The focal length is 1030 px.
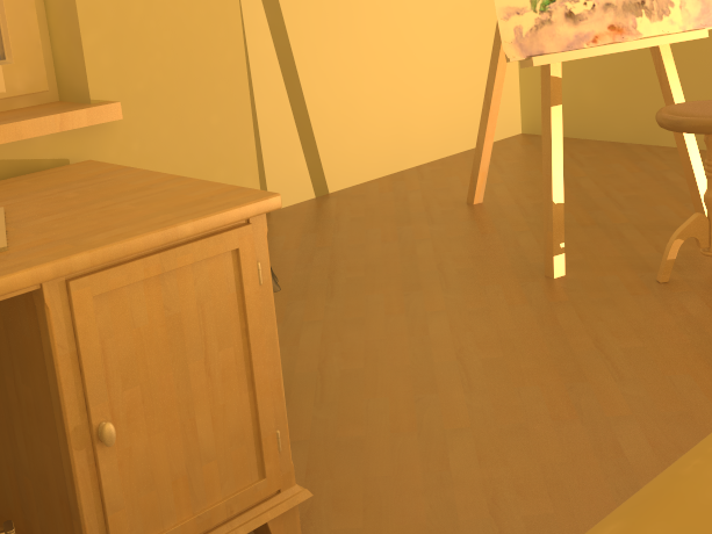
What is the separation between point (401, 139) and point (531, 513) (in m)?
3.23

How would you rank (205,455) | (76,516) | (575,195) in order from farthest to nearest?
(575,195), (205,455), (76,516)

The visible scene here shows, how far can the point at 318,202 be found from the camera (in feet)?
15.5

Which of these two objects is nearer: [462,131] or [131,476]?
[131,476]

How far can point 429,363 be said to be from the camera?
288cm

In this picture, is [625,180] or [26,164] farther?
[625,180]

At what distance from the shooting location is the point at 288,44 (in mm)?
4536

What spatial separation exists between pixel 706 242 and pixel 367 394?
4.28 ft

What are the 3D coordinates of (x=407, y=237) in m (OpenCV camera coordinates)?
(0.20, -0.12, 4.06)

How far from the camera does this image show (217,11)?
2.56m

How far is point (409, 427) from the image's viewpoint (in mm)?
2529

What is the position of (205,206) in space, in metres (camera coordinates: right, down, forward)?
(-0.27, -0.11, 1.84)

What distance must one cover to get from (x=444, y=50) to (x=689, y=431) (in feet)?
10.7

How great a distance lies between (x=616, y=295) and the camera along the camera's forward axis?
3.26 meters

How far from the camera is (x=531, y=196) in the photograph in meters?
4.49

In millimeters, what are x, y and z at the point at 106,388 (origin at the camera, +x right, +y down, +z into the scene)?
(-409, 197, 1711)

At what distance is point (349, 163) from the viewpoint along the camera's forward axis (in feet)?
16.1

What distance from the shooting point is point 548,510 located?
2133 millimetres

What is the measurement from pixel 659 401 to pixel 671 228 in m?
1.48

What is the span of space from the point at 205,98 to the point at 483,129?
6.25ft

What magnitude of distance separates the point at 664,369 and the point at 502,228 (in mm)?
1441

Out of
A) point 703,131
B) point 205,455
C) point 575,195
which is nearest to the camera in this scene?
point 205,455
